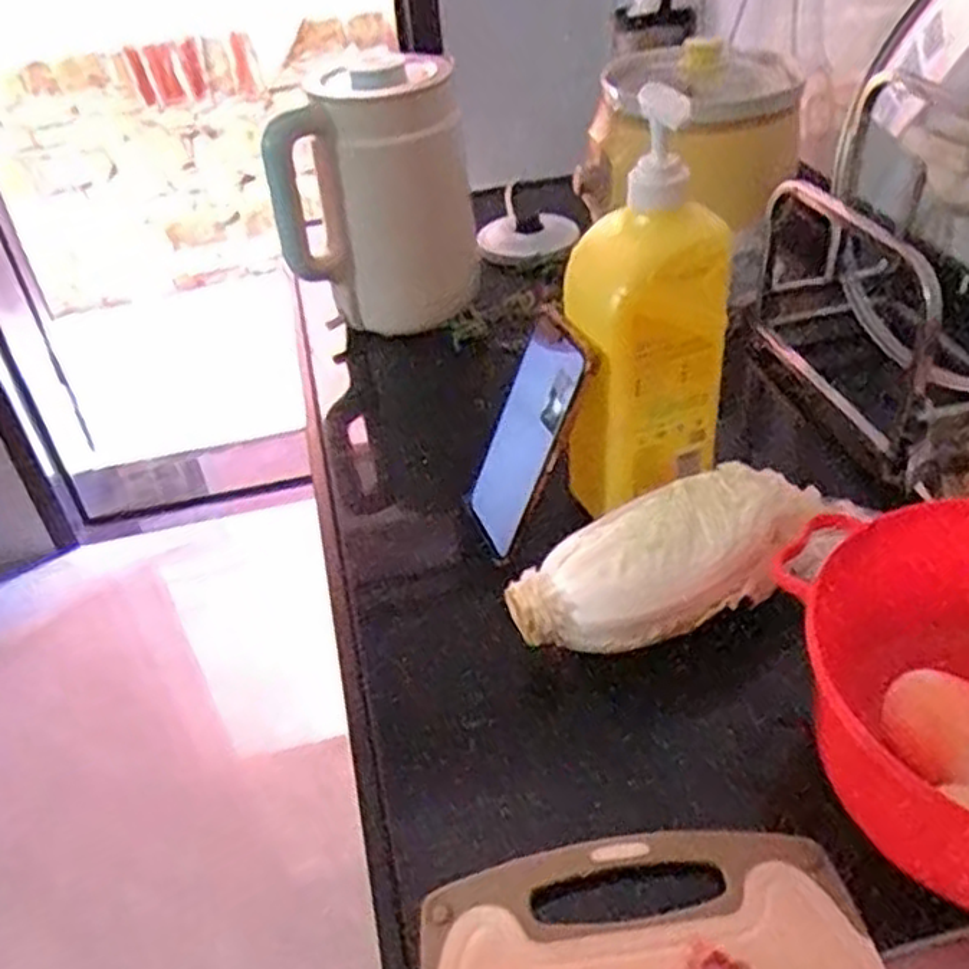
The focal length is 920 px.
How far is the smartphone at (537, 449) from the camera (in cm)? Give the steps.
Edges: (571, 328), (488, 548)
True span parallel to the image plane ≈ 15.3 cm
Span in pixels = √((571 - 488)² + (548 - 328)²) = 235 px
Distance = focal length · true span / span in pixels = 920 · 15.3 / 235 = 59.9 cm
